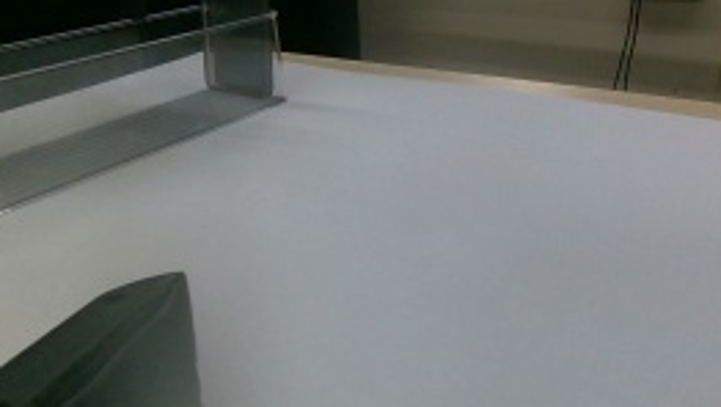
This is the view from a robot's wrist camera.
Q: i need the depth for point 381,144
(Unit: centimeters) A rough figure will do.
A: 42 centimeters
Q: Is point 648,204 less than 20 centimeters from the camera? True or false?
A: False
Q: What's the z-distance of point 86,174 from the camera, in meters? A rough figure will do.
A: 0.42 meters
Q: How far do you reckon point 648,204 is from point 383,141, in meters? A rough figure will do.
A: 0.19 meters
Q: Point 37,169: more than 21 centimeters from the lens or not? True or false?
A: True
